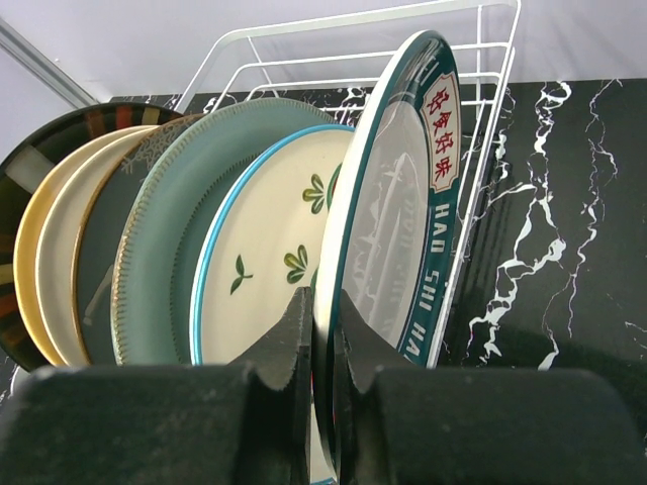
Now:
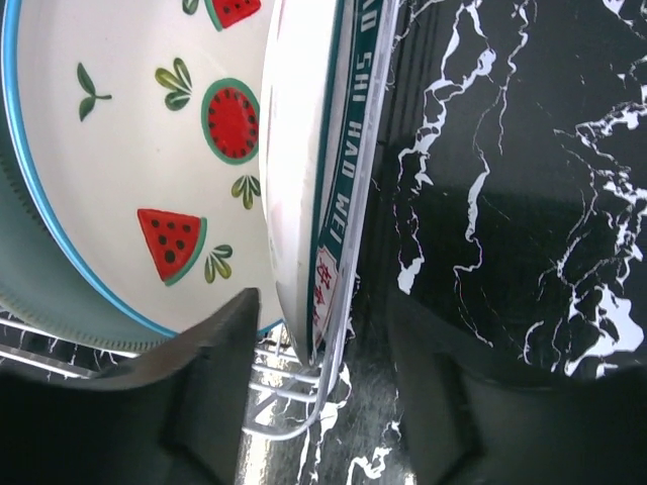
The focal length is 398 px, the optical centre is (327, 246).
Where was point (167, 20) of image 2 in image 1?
[299, 219]
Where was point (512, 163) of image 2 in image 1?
[581, 347]
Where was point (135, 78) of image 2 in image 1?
[271, 262]
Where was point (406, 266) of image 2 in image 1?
hidden
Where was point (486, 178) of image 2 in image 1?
[555, 358]
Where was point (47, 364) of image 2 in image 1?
hidden
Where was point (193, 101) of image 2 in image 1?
[306, 276]
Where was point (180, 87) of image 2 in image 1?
[299, 266]
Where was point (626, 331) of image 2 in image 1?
out of view
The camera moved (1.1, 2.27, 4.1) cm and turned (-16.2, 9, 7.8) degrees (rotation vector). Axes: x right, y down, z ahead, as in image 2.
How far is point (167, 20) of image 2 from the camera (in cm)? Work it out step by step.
Match in image 1: (299, 219)
Lens distortion: small
Without the rotation = (299, 219) rotated by (16.2, -9, -7.8) degrees = (219, 107)
Shift in y = 107 - 20 = 87 px
Pixels from centre = 107 - 246 = -139 px
Depth = (focal length × move down - pixels from centre × move ahead) / shift = (398 × 2.27 - (-139) × 4.1) / 87 = (903.46 - (-569.9)) / 87 = 1473.36 / 87 = 16.9 cm
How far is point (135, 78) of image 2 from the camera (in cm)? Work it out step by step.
Match in image 1: (271, 262)
Lens distortion: small
Without the rotation = (271, 262) rotated by (16.2, -9, -7.8) degrees = (197, 159)
Shift in y = 159 - 78 = 81 px
Pixels from centre = 159 - 246 = -87 px
Depth = (focal length × move down - pixels from centre × move ahead) / shift = (398 × 2.27 - (-87) × 4.1) / 81 = (903.46 - (-356.7)) / 81 = 1260.16 / 81 = 15.6 cm
